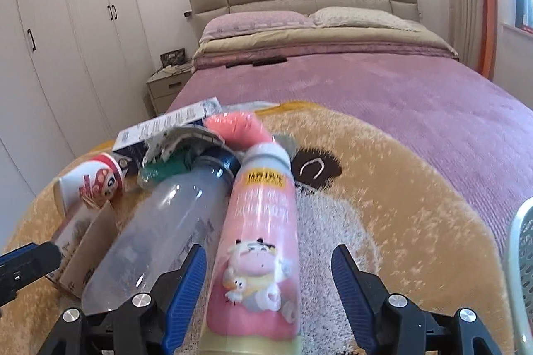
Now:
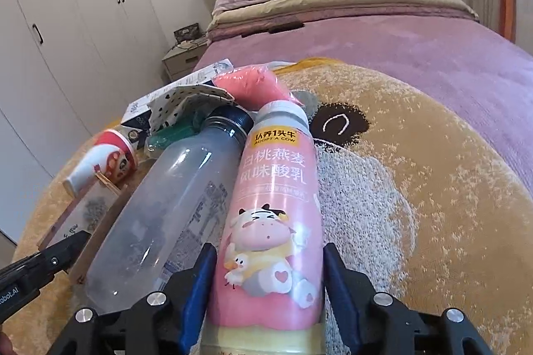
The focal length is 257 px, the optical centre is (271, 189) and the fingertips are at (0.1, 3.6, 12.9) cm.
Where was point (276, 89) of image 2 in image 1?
[262, 135]
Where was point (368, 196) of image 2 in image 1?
[338, 234]
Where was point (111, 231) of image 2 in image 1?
[106, 255]
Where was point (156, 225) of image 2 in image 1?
[148, 252]
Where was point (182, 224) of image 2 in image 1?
[173, 255]
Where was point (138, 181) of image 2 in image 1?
[128, 209]
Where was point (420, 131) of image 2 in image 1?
[389, 176]
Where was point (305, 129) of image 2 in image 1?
[288, 172]
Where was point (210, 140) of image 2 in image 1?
[200, 178]
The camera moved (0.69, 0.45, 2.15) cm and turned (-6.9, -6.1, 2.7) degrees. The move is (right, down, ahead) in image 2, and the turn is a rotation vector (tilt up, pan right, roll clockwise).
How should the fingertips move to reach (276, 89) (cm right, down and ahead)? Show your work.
Match in image 1: (262, 135)
Lens distortion: too large to triangulate
Depth ≈ 17.7 cm
Right of the camera ≈ 0.4 cm
Down from the camera ≈ -7.3 cm
Offset = (right, down, depth) - fingertips = (0.4, -7.3, 17.7) - (0.1, 3.6, 12.9) = (0.3, -10.9, 4.8) cm
Is that point where the fingertips would close? no
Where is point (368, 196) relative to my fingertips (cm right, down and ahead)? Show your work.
Match in image 1: (338, 234)
Lens distortion: small
With the camera's turn undone = (338, 234) rotated by (6.9, 6.1, -2.7) degrees = (368, 200)
Shift in y = 200 - 196 = 4 px, too small to triangulate
Depth ≈ 15.5 cm
Right of the camera ≈ 6.2 cm
Down from the camera ≈ 0.4 cm
Offset = (right, down, depth) - fingertips = (6.2, 0.4, 15.5) - (0.1, 3.6, 12.9) = (6.1, -3.2, 2.6) cm
Is that point where the fingertips would close? no
